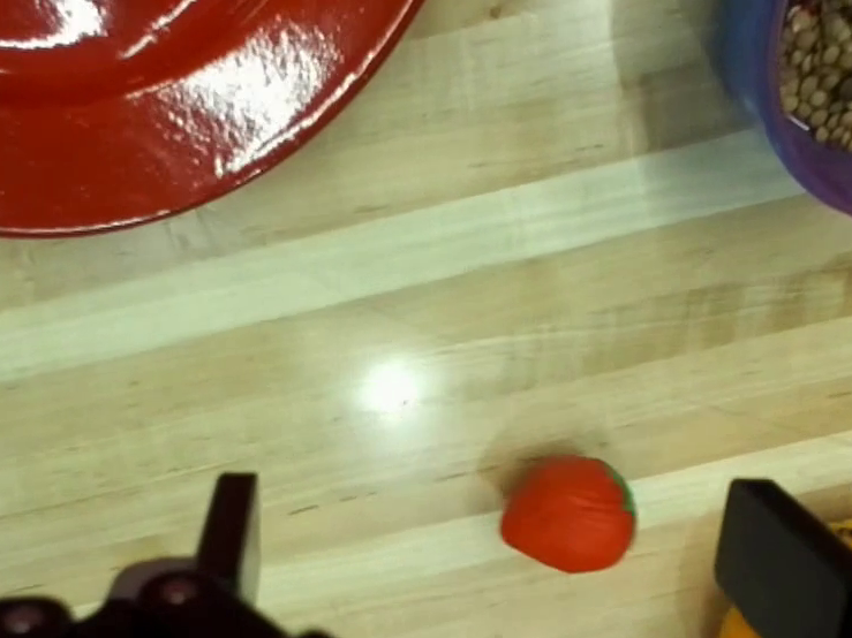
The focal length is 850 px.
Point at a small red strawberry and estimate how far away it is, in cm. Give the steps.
Location: (571, 514)
Endpoints: (504, 502), (635, 524)
Apparent span = √((635 − 504)² + (524 − 502)²) = 133 px
True span ≈ 4.8 cm
Distance from the camera = focal length × true span ÷ apparent span = 850 × 4.8 ÷ 133 = 30.7 cm
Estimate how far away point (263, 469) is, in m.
0.330
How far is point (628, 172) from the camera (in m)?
0.284
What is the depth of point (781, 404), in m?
0.335
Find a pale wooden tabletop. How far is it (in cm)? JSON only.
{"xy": [59, 402], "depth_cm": 31.0}
